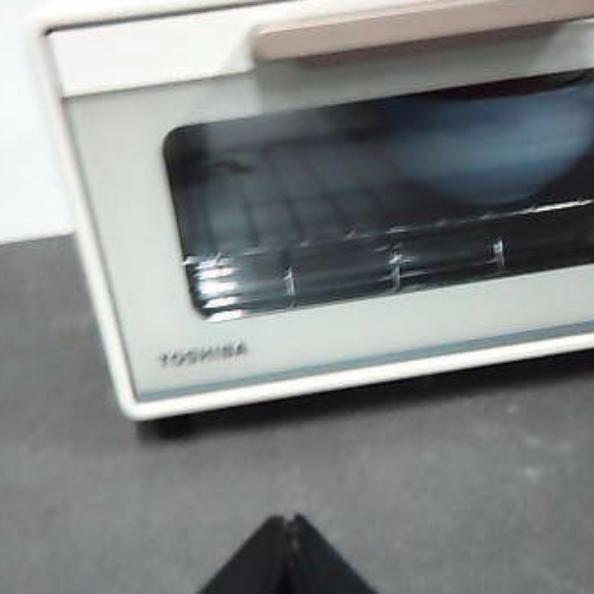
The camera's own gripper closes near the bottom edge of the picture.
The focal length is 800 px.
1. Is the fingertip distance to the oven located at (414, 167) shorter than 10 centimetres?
no
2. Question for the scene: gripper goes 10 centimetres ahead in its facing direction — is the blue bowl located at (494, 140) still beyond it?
yes
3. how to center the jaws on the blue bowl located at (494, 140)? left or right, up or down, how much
right 8.7 centimetres; up 4.7 centimetres
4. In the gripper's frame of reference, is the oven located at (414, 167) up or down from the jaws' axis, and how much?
up 3.6 centimetres
